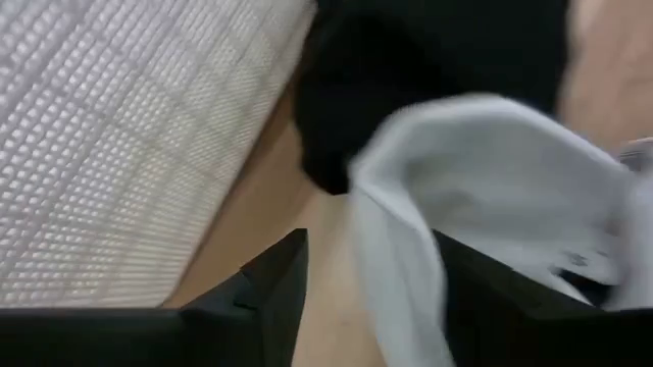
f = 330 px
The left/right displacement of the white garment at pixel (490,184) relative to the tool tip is 1.6 inches to the right.
